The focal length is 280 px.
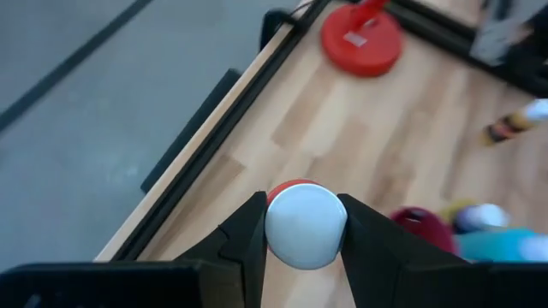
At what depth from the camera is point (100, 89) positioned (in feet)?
4.419

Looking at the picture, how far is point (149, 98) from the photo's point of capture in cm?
135.3

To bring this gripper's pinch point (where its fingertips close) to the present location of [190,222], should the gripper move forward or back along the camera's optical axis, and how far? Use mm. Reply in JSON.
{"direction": "forward", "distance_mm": 252}

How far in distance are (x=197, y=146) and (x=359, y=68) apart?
0.292 metres

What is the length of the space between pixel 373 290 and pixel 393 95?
0.457 m

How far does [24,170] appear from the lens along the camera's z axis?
3.857 feet

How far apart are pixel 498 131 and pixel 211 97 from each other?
0.670 meters

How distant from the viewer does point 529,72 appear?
1.594 feet

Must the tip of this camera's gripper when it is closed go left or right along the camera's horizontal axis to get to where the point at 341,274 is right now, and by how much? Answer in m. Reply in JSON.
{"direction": "right", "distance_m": 0.074}

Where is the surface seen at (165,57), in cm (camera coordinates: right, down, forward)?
(-58.0, -51.9, 144.6)

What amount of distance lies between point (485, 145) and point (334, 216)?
0.492 meters

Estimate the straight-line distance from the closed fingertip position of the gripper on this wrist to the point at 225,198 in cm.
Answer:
28.2

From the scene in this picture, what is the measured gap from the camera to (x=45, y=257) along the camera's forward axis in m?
1.070

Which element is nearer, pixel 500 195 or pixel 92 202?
pixel 500 195

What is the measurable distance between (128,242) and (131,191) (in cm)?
97.3

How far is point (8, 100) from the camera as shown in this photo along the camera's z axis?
1281 millimetres

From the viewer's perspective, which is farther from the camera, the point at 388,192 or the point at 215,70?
the point at 215,70

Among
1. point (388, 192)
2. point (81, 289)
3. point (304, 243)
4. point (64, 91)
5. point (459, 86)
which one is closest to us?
point (81, 289)

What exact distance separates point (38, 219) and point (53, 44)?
0.902 m

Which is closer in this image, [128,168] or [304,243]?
[304,243]

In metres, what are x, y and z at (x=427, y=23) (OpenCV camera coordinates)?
(0.287, -0.253, 0.520)

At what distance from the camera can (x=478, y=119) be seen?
470mm

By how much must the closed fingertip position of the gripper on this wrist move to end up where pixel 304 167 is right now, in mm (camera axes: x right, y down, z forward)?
(31, -3, 297)

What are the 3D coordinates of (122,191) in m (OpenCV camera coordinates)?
(-0.665, 0.149, 1.188)

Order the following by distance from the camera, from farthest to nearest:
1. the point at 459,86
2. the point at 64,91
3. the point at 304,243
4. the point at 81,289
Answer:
the point at 64,91 → the point at 459,86 → the point at 304,243 → the point at 81,289

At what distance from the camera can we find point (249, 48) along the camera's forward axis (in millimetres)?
1519

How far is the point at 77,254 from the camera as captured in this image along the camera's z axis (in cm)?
108.5
